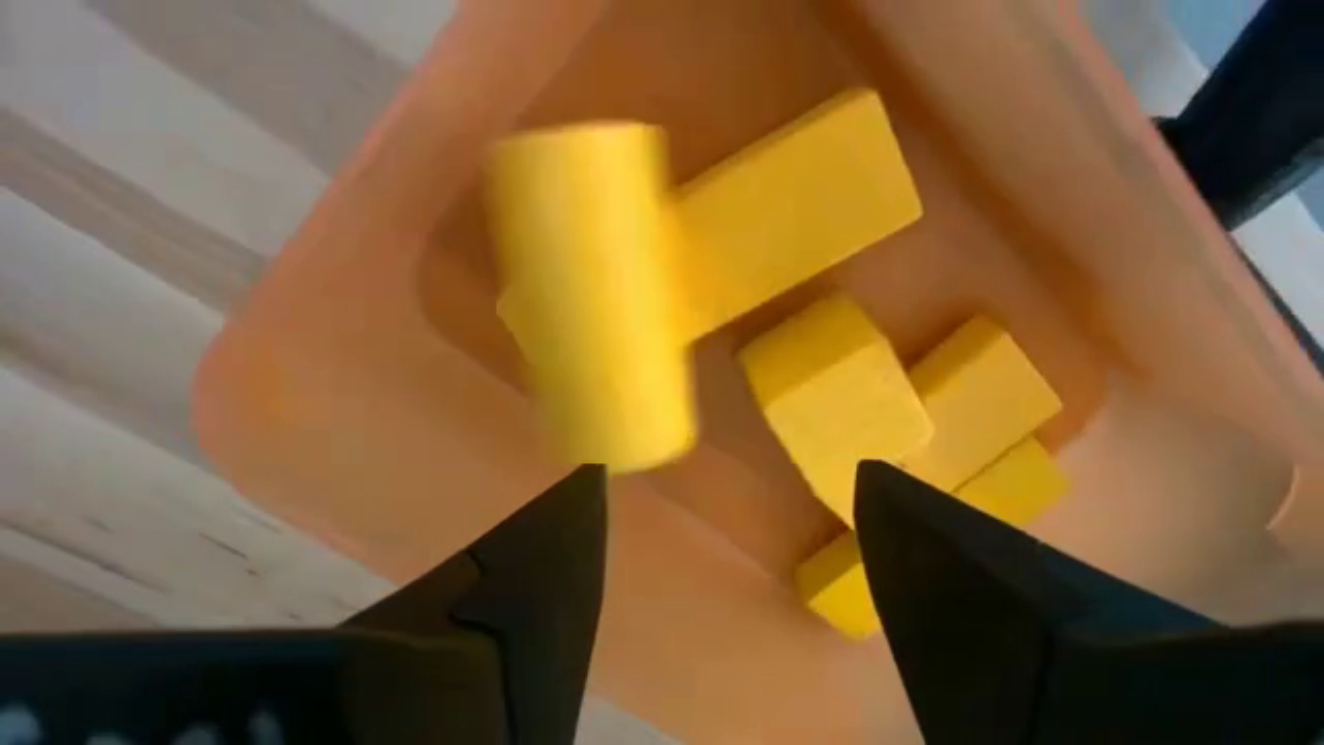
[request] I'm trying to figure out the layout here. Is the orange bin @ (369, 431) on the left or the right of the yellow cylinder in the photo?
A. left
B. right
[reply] A
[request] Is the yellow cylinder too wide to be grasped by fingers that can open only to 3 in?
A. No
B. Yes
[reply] A
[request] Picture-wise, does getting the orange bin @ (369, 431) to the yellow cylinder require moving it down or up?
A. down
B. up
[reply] B
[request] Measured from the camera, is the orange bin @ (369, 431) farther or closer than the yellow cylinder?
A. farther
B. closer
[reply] A
